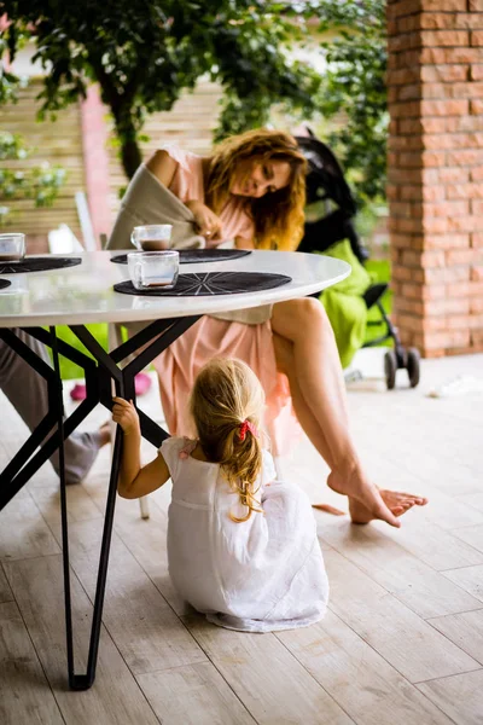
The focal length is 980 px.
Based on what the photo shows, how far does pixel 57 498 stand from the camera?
285 centimetres

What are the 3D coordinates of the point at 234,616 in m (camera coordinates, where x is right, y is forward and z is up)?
(-0.01, 1.99, -0.51)

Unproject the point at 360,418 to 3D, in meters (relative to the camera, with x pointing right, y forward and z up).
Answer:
(0.43, 3.59, -0.21)

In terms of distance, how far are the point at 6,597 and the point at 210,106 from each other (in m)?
5.50

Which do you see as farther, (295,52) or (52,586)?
(295,52)

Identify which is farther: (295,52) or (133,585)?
(295,52)

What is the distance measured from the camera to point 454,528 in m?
2.47

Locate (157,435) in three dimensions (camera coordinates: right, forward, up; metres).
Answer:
(-0.20, 2.29, -0.17)

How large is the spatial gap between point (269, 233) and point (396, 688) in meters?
1.61

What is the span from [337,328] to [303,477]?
46.2 inches

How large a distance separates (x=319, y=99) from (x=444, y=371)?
2403 mm

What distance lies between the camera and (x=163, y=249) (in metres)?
2.22

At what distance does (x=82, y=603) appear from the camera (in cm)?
214

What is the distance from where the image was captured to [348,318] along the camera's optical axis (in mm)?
4004

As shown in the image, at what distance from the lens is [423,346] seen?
14.7ft

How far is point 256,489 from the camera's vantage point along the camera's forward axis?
77.7 inches

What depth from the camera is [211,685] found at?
5.78 ft

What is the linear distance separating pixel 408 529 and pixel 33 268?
1124 mm

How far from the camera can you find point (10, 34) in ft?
14.6

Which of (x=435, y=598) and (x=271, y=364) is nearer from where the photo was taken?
(x=435, y=598)

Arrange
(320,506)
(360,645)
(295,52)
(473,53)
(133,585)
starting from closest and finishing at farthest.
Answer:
(360,645), (133,585), (320,506), (473,53), (295,52)

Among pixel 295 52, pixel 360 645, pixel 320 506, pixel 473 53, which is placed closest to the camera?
pixel 360 645

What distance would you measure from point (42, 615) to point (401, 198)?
9.75ft
